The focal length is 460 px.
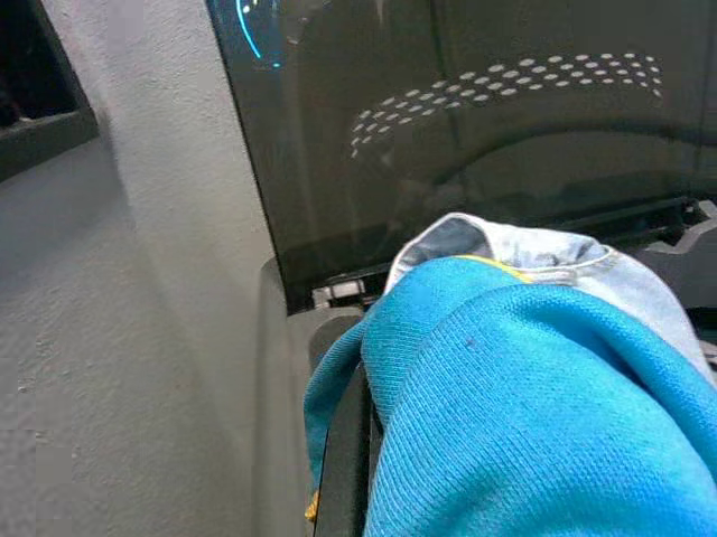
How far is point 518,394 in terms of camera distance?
6.3cm

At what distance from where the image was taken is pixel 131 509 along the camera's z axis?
1.119 feet

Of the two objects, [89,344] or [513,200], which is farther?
[513,200]

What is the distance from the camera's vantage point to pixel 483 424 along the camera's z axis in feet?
0.20

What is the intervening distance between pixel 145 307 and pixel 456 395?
0.45 m

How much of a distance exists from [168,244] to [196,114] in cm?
15.0

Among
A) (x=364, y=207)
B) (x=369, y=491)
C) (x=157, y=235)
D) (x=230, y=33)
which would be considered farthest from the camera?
(x=157, y=235)

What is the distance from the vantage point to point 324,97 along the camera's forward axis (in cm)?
32.9

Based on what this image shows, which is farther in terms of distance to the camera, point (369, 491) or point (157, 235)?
point (157, 235)

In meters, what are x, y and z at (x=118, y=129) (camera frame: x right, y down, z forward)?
(-0.241, -0.137, 0.450)

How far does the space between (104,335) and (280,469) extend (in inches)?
8.22

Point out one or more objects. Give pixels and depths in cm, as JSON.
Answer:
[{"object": "blue cloth", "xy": [537, 403], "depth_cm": 6.2}]

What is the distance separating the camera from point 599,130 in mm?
386

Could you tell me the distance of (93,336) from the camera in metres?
0.34

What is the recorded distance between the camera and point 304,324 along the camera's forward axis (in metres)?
0.35

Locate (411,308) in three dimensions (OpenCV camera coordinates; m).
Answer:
(0.009, 0.007, 0.083)

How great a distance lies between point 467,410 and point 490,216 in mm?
369

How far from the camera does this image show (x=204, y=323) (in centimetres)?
56.3
